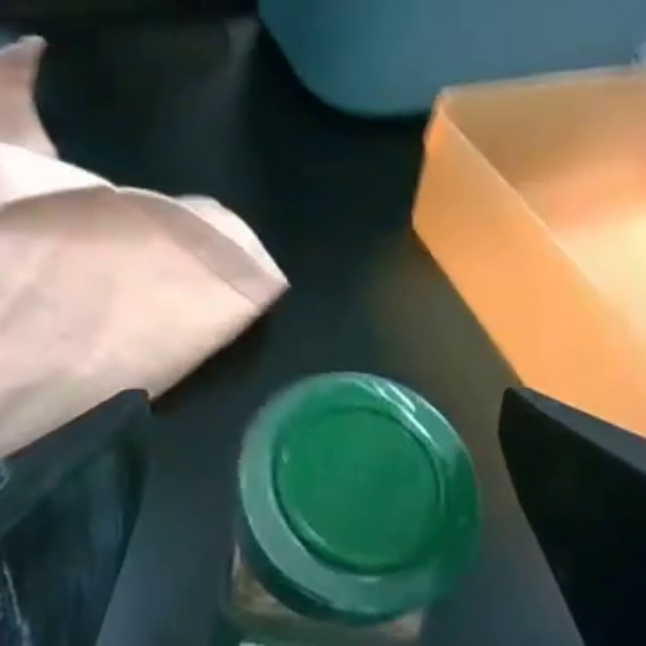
Q1. How would you describe where the green-capped jar is, relative to the fingers, on all three gripper axes (m)? Roughly is fine. Just the number. Count right and up and forward as positive.
A1. [0.00, -0.01, -0.01]

